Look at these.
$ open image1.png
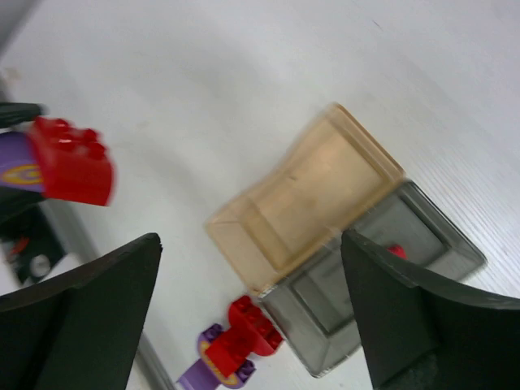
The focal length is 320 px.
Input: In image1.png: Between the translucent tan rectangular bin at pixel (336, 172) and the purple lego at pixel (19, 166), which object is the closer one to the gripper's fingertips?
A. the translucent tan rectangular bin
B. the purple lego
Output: B.
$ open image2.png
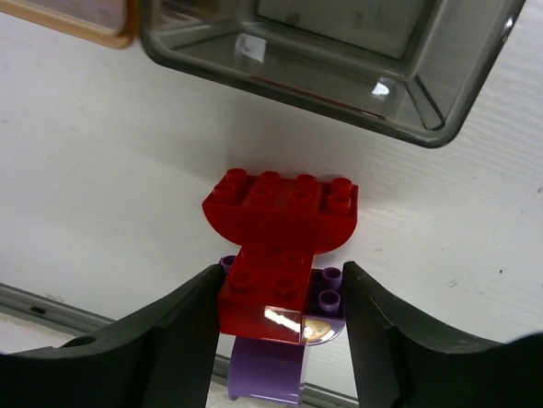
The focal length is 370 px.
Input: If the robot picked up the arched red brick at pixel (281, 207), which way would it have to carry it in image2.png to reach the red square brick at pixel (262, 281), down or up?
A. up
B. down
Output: B.
